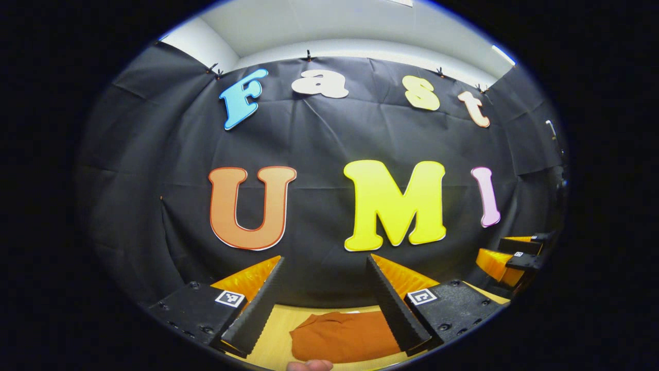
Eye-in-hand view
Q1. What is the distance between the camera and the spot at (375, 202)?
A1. ~18.4 inches.

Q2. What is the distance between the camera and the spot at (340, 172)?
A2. ~19.3 inches.

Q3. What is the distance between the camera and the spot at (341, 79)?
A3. ~21.9 inches.

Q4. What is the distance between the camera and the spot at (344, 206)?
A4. ~18.6 inches.

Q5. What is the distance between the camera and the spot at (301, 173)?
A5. ~19.6 inches.

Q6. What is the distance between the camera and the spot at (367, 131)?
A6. ~20.2 inches.

